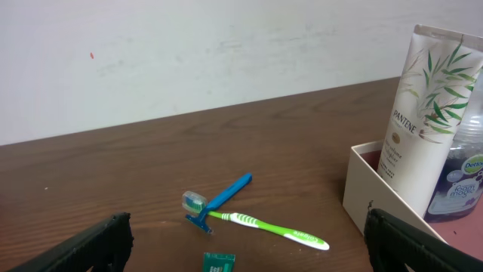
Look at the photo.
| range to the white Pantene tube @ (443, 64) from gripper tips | 0.184 m |
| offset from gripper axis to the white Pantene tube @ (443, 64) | 0.143 m to the right, 0.042 m up |
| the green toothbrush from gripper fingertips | 0.238 m |
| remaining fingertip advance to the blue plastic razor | 0.225 m |
